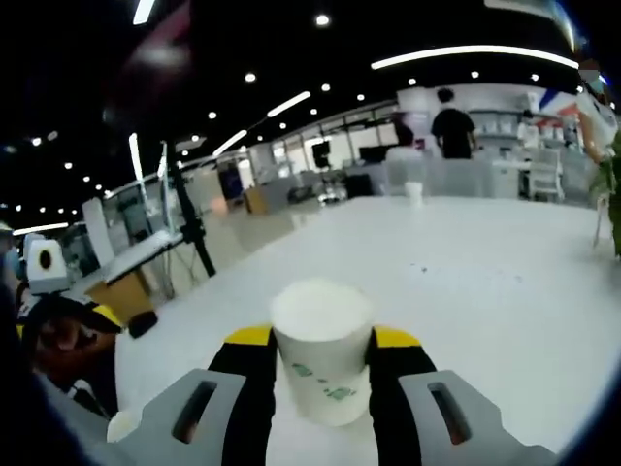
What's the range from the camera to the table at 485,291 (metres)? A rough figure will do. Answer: 0.25 m
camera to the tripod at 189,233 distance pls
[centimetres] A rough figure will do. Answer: 58 cm
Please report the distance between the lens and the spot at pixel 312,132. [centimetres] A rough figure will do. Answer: 536 cm
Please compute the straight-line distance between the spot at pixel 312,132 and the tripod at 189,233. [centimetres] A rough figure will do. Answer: 562 cm
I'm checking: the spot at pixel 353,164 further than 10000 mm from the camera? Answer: No
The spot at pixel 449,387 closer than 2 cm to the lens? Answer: No
